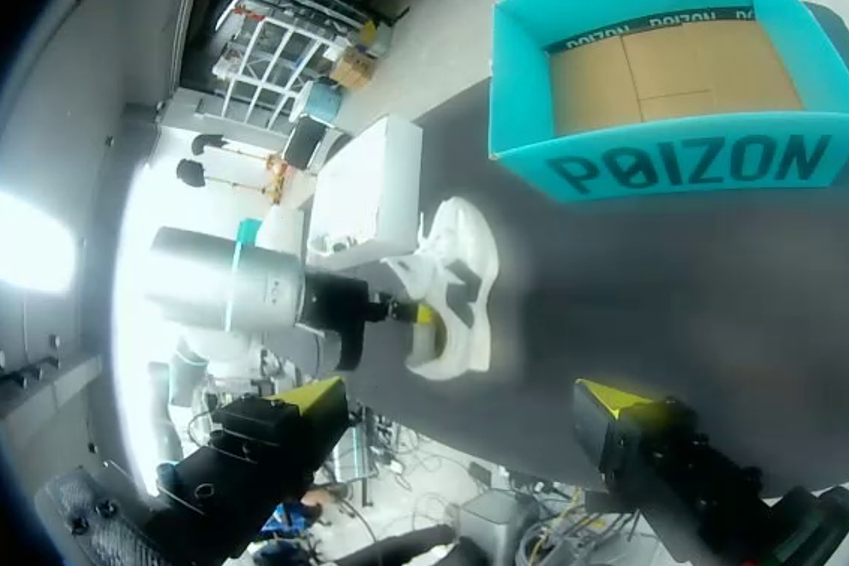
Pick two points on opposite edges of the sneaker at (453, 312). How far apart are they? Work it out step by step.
Real size ≈ 24.3 cm
Opposite edges: (433, 219), (466, 369)
Apparent size = √((466 − 433)² + (369 − 219)²) = 154 px
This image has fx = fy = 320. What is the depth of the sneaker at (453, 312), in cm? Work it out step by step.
Distance = focal length × real size / apparent size = 320 × 24.3 / 154 = 50.5 cm
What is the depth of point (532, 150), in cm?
28.6
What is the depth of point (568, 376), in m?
0.387
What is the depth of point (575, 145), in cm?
26.2
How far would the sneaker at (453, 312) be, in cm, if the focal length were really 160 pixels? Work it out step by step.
Distance = focal length × real size / apparent size = 160 × 24.3 / 154 = 25.2 cm
